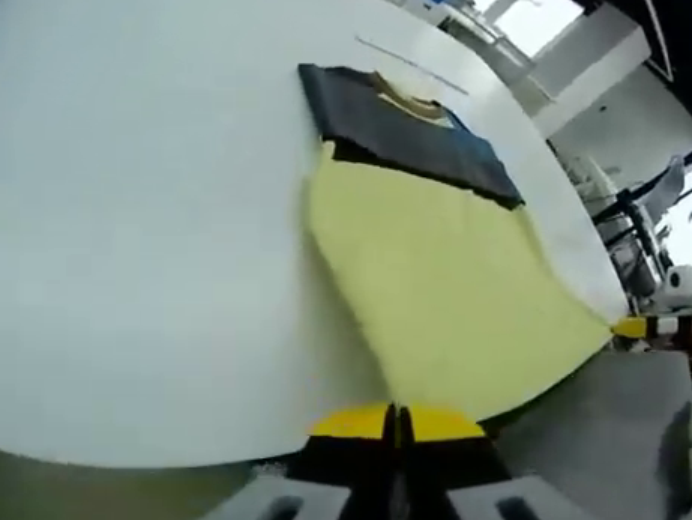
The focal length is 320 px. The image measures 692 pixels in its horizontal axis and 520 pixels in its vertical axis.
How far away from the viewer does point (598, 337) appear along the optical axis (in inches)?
11.28

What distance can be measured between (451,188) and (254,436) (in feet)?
1.013

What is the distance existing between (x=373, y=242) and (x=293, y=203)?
0.066 m

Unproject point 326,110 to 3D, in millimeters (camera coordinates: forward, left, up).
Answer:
(289, 23, 147)

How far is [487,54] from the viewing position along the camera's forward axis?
86.85 inches

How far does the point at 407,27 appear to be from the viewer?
707mm

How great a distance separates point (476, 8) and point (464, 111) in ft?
20.367

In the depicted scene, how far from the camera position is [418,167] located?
317 mm

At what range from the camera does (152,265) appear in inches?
6.36

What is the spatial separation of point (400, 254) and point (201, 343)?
15.0cm

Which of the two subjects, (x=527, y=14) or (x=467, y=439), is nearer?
(x=467, y=439)

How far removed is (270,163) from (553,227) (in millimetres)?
493

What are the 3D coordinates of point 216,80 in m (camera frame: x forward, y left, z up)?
(0.257, 0.133, 0.174)

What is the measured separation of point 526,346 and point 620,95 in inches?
223.10

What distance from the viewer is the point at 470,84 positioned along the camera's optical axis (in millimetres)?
676

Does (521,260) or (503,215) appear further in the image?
(503,215)

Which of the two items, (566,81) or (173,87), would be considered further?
(566,81)

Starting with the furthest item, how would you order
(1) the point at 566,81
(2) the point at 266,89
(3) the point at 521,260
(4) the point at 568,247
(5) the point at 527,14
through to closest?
(5) the point at 527,14 > (1) the point at 566,81 > (4) the point at 568,247 > (3) the point at 521,260 > (2) the point at 266,89

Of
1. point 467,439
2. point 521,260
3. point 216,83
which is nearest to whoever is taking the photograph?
point 467,439

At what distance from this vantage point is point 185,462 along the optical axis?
0.121 m

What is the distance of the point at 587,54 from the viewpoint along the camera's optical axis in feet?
8.580

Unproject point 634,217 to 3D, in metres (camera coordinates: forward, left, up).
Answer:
(0.687, -0.900, 0.150)

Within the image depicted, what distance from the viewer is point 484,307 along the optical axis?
0.231m
